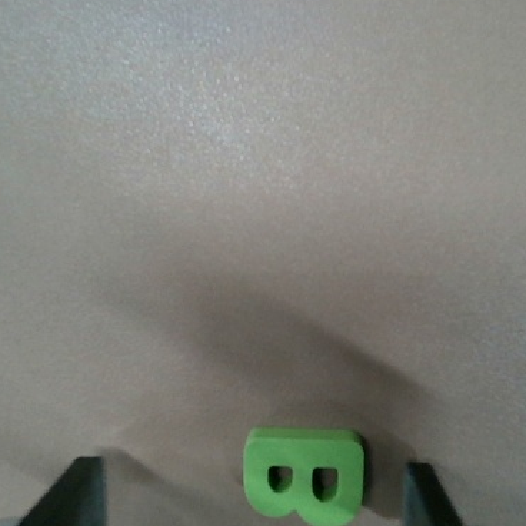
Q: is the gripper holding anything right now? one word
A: Nothing
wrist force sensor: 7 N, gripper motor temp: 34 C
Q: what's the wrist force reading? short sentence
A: The wrist force sensor reads 7 N.
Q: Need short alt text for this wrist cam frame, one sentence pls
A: A green letter B lies on a plain greyish-brown surface near two dark gripper fingertips.
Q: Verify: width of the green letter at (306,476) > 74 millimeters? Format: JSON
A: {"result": false}
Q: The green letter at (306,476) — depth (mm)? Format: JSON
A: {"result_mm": 145}
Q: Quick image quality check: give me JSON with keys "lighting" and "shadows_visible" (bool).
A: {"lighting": "dim, with a soft bright patch near the top", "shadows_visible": true}
